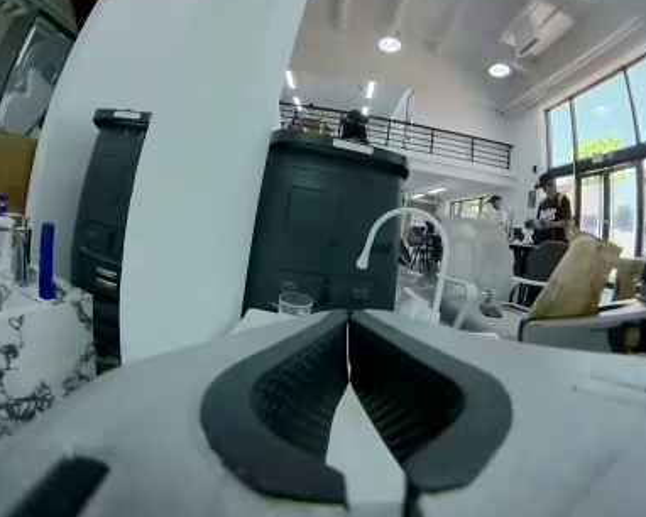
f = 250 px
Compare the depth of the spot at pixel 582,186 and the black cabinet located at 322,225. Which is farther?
The spot at pixel 582,186

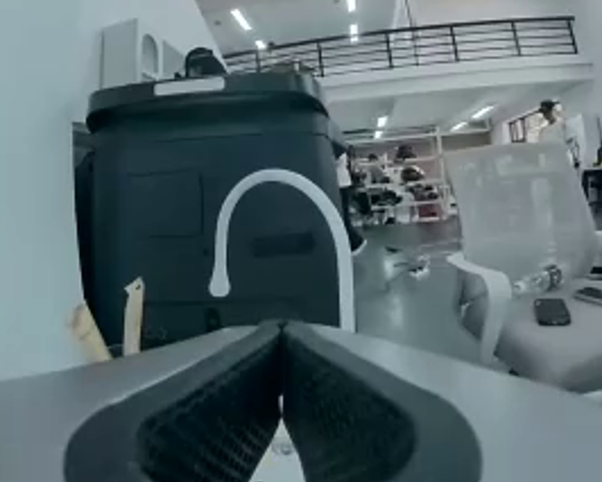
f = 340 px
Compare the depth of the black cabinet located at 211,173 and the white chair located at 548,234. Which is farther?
The white chair

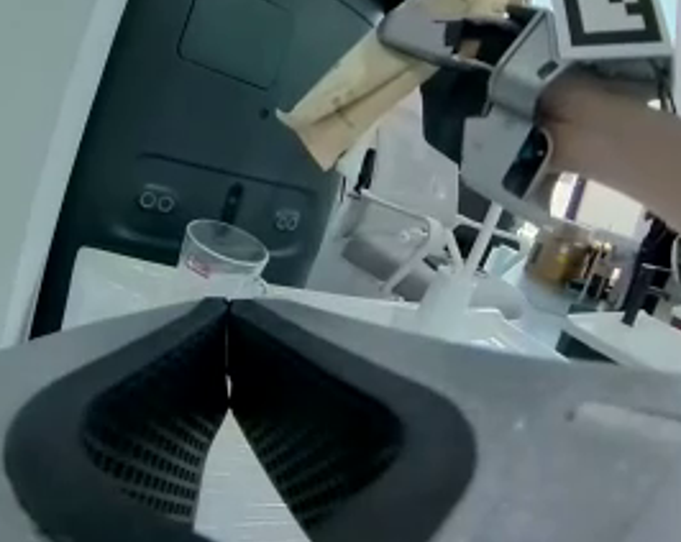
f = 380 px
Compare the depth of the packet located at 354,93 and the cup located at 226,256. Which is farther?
The cup

